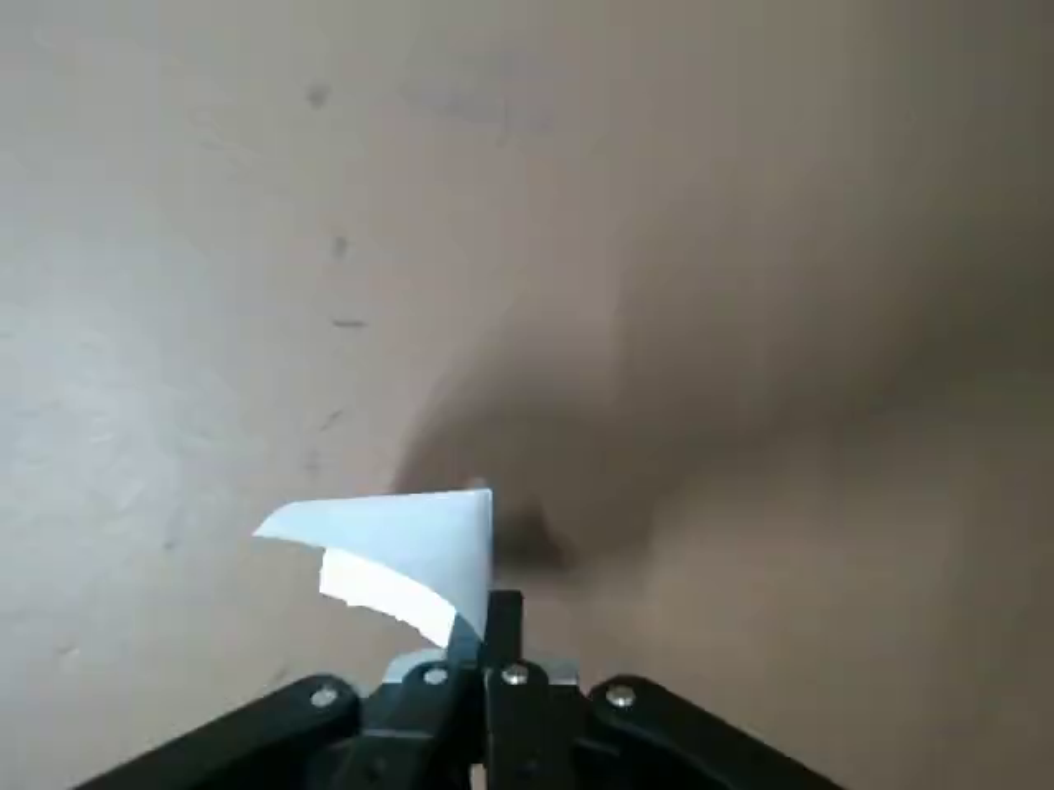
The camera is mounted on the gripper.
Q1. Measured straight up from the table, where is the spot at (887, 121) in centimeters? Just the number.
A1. 0.0

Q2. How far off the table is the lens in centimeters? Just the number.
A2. 15.6

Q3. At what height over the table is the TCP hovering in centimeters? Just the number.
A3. 2.2

